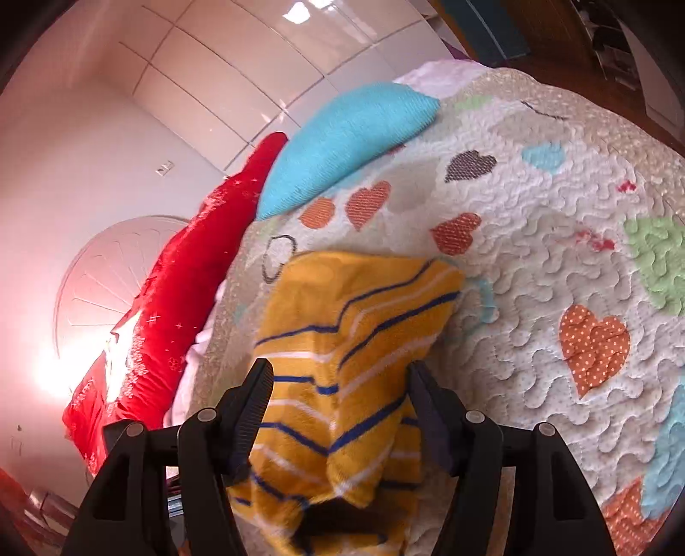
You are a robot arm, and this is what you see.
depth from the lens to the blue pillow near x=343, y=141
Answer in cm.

41.6 centimetres

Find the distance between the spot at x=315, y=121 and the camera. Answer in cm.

45.0 centimetres

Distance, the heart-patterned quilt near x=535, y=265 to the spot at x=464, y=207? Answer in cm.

11.5 centimetres

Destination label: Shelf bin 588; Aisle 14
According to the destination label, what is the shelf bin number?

Shelf bin 588.

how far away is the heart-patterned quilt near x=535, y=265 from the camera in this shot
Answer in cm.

16.4 centimetres

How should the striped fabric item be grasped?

Gently pinch a fold of the fabric.

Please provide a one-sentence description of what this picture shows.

A black two-fingered gripper is positioned at a yellow striped cloth lying on a quilted bed cover with a heart pattern, with a turquoise cushion and a red, shiny fabric item nearby.

